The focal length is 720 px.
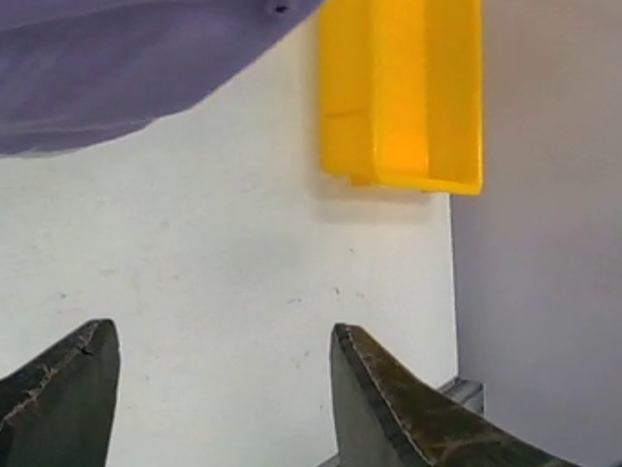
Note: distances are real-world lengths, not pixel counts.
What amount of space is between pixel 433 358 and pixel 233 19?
0.724 metres

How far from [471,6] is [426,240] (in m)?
0.264

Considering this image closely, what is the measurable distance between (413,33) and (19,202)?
1.764ft

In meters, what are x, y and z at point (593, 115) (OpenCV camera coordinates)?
(0.321, -0.134, 0.850)

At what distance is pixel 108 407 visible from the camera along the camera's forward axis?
0.136m

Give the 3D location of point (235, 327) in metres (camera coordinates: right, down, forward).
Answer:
(-0.059, 0.073, 0.550)

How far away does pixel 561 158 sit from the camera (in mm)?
872

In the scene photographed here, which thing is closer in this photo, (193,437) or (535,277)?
(193,437)

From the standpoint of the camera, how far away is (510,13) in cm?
88.4

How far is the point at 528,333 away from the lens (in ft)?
3.012

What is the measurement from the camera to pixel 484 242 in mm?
932

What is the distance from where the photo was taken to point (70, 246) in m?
0.420

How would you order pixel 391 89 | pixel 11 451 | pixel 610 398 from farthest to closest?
pixel 610 398 > pixel 391 89 > pixel 11 451

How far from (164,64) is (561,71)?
77.0cm

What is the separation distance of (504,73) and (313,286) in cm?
42.0

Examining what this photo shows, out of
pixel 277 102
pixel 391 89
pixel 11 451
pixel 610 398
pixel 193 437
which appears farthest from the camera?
pixel 610 398

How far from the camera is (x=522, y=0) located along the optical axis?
0.875 meters

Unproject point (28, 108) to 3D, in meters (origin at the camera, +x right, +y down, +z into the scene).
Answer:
(-0.071, -0.032, 0.175)

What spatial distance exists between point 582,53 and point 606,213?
0.185m

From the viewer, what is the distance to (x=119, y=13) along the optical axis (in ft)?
0.535

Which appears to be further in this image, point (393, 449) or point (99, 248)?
point (99, 248)

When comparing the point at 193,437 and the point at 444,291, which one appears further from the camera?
the point at 444,291

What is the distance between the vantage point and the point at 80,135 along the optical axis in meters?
0.209
